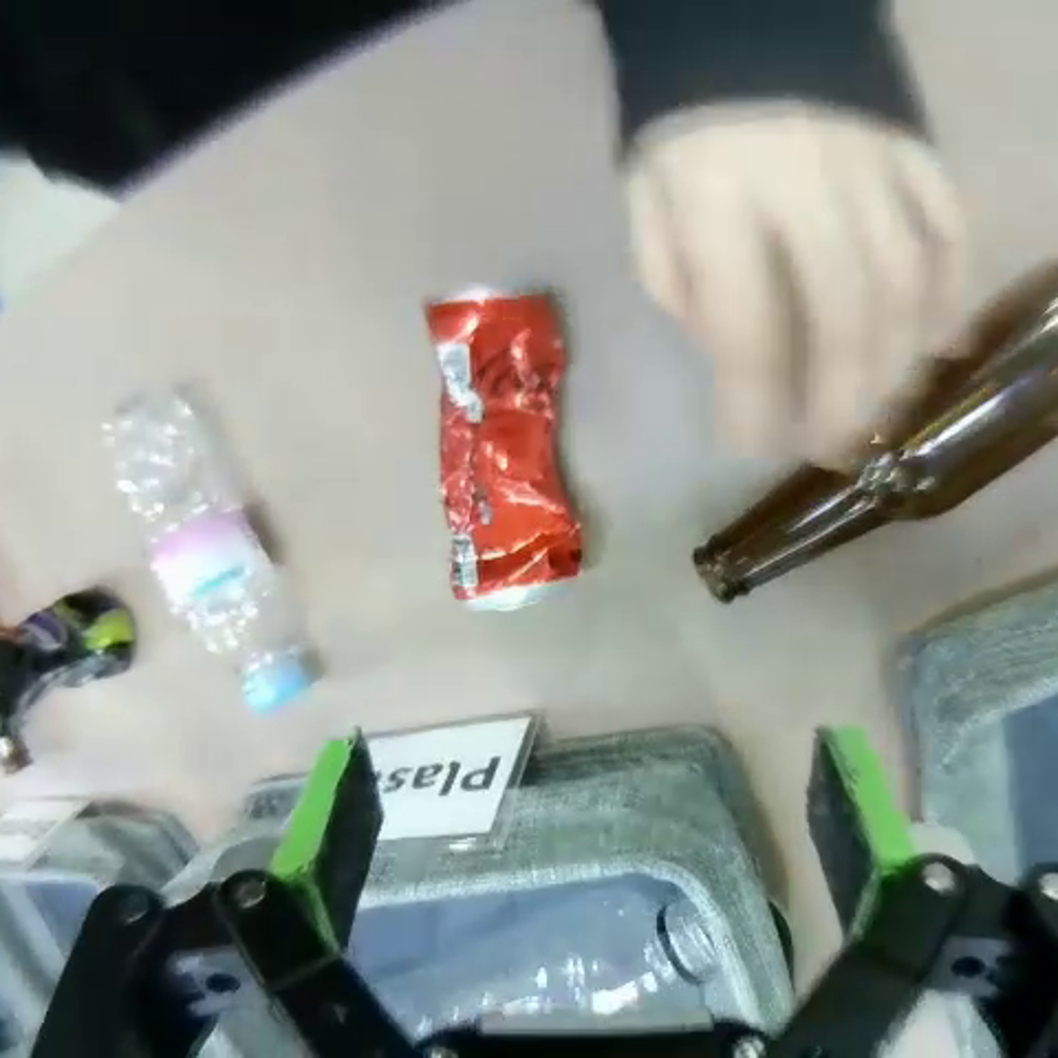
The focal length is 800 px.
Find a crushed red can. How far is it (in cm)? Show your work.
Pixel: (516, 534)
Edges: (491, 290), (519, 604)
Size in pixels = sqrt((519 - 491)^2 + (604 - 290)^2) = 315 px
Real size ≈ 12.4 cm
Depth = focal length * real size / size in pixels = 800 * 12.4 / 315 = 31.5 cm
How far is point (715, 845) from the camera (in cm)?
27.9
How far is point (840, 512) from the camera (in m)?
0.27
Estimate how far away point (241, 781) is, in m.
0.43
